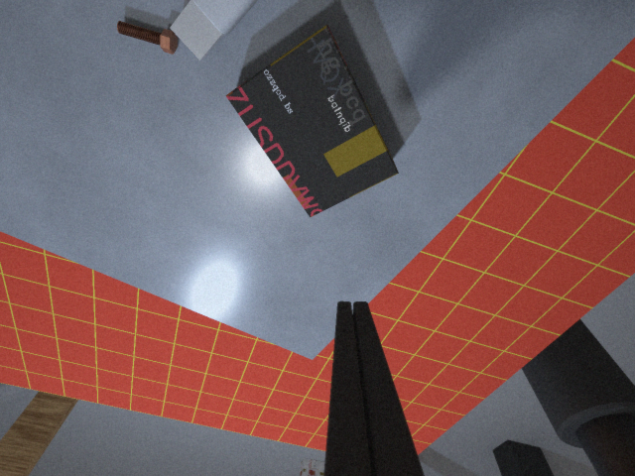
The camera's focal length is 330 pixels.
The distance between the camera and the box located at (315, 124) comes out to 17 centimetres.
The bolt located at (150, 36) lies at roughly 17 centimetres from the camera.
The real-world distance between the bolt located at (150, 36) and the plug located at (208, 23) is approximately 3 centimetres.
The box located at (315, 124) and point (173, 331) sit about 24 centimetres from each other.
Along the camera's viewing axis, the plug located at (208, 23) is 16 centimetres out.
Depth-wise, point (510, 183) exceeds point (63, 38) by 4 centimetres.
